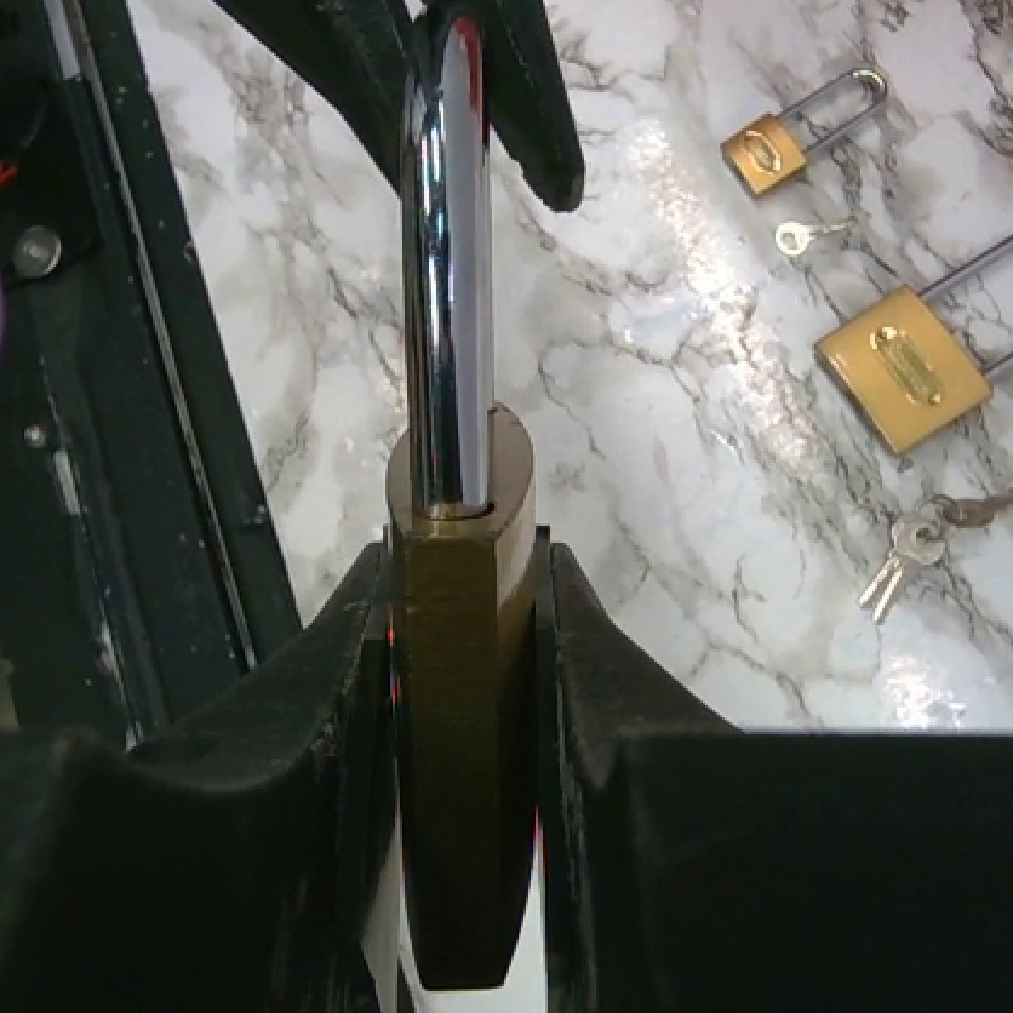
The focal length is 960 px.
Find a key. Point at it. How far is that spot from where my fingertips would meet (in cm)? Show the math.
Where the fingertips would meet: at (476, 562), depth ≈ 14.9 cm
Key: at (914, 534), depth ≈ 38.4 cm
Ahead = object depth - fingertip depth = 38.4 - 14.9 = 23.5 cm
Right of the fingertips ≈ 16.8 cm
Down from the fingertips ≈ 2.0 cm
Distance = √(ahead² + right² + down²) = √(23.5² + 16.8² + 2.0²) = 29.0 cm
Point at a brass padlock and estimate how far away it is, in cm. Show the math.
Pixel: (893, 357)
Opposite edges: (944, 276), (1006, 371)
Span in pixels = √((1006 - 944)² + (371 - 276)²) = 113 px
Physical span ≈ 4.6 cm
Depth = focal length × physical span / span in pixels = 960 × 4.6 / 113 = 39.1 cm
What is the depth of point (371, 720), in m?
0.081
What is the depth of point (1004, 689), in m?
0.367
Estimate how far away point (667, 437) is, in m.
0.417
